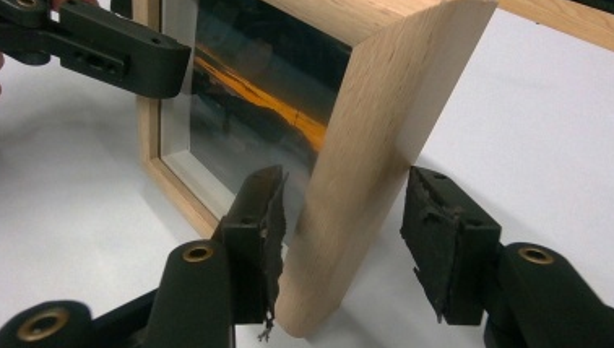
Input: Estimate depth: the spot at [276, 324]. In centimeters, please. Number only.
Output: 14.2
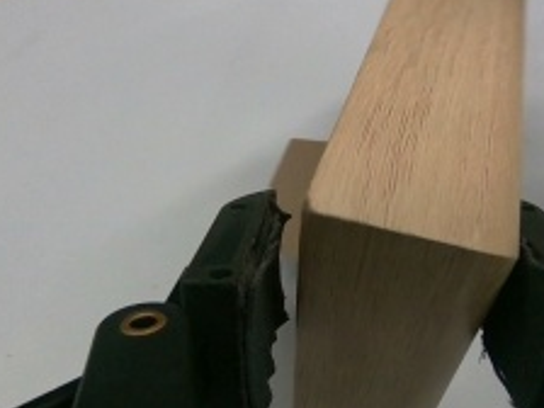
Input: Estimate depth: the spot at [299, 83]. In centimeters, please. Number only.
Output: 29.8
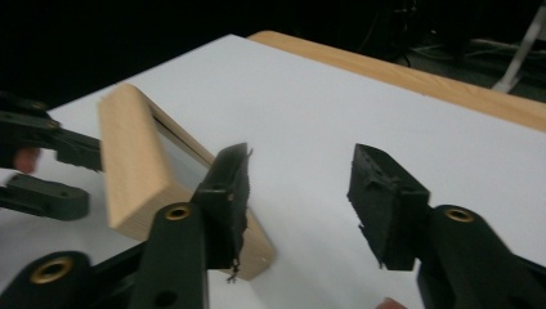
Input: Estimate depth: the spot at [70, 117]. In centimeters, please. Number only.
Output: 39.6
